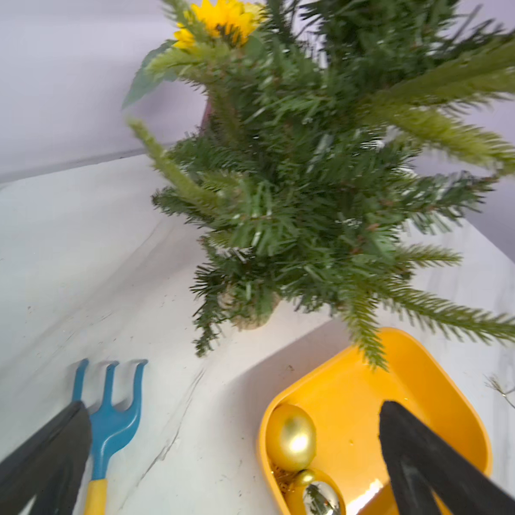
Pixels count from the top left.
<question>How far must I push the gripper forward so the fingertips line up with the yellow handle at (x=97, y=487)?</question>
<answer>approximately 0.084 m</answer>
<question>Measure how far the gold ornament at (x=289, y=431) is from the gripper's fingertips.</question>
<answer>approximately 0.240 m</answer>
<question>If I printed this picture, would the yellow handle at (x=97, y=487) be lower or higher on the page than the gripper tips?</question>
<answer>lower</answer>
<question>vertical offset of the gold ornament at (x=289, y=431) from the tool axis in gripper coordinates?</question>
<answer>down by 0.198 m</answer>
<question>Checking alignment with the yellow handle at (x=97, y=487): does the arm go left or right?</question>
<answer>left</answer>
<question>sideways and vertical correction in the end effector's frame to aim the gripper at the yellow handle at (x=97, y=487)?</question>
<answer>left by 0.130 m; down by 0.211 m</answer>
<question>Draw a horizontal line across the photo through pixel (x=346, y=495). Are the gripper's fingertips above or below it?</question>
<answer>above</answer>
